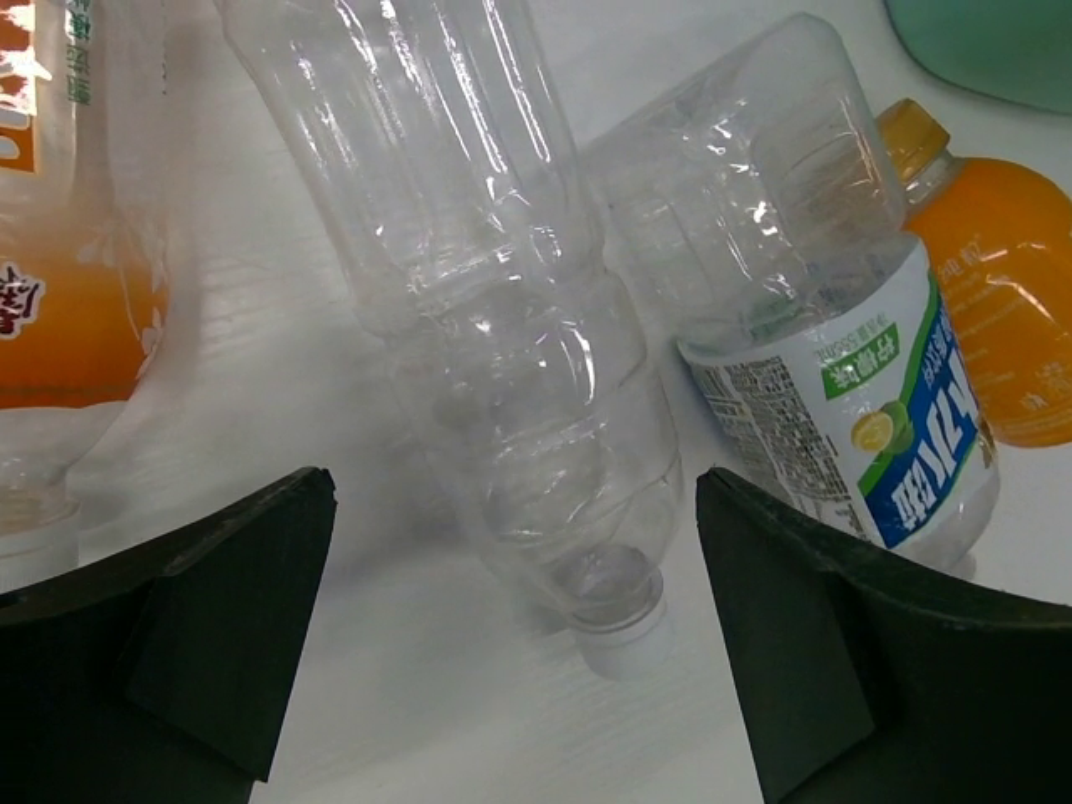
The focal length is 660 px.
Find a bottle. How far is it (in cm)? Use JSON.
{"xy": [422, 124], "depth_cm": 18.7}
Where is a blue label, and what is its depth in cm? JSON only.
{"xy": [910, 478], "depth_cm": 17.6}
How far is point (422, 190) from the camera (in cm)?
18.9
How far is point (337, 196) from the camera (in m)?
0.182
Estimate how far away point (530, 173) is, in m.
0.199
